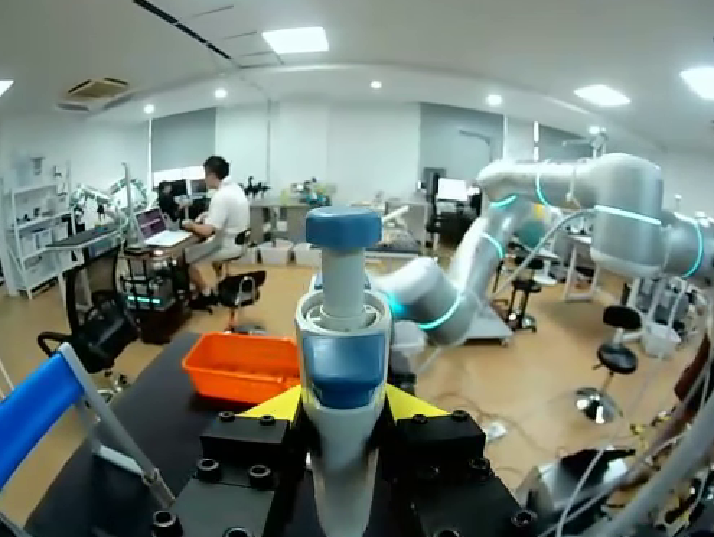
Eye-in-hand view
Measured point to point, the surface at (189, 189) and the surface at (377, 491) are 5.77m apart.
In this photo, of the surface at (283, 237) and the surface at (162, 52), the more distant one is the surface at (283, 237).
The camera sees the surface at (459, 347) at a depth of 2.20m.
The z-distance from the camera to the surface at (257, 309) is 2.64m.
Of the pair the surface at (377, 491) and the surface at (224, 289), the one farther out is the surface at (224, 289).
